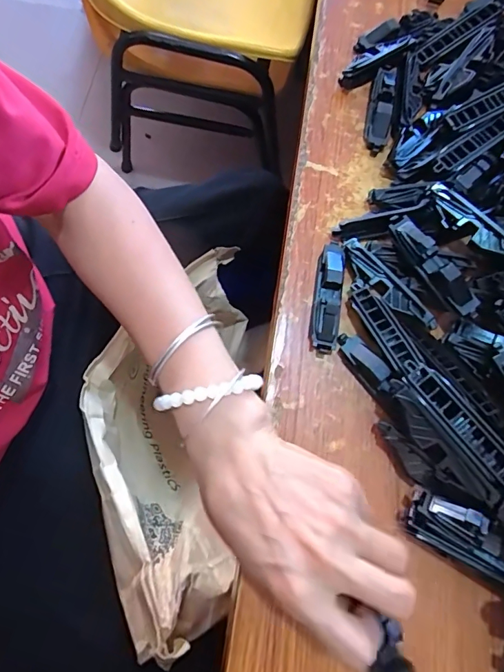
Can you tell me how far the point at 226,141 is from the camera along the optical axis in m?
0.771

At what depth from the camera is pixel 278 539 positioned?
23.5 cm

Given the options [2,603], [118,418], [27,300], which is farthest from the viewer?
[118,418]

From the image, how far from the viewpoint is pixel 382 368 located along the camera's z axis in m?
0.297

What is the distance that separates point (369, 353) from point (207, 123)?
618mm

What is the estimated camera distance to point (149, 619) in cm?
36.6

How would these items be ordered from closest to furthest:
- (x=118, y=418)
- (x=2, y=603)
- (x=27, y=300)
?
(x=27, y=300) < (x=2, y=603) < (x=118, y=418)

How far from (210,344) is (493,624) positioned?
0.227 m

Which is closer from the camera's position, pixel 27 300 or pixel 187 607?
pixel 27 300

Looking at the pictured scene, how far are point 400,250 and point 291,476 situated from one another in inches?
6.65

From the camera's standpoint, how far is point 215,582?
0.389 meters

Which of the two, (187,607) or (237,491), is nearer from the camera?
(237,491)

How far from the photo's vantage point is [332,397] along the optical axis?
31.0cm

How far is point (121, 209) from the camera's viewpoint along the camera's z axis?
0.265m

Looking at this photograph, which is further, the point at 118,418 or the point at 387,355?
the point at 118,418

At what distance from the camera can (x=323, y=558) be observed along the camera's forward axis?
228mm

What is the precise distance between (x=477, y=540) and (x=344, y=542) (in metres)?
0.086

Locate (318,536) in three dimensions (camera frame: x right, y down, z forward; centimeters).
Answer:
(3.0, 9.3, 23.2)

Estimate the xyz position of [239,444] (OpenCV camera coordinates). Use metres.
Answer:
(-0.008, 0.056, 0.253)

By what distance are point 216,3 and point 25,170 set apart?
65.2cm

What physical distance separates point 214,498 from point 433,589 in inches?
5.73

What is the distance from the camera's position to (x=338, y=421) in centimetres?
30.8

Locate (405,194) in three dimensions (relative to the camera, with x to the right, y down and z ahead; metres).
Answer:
(0.112, -0.108, 0.324)
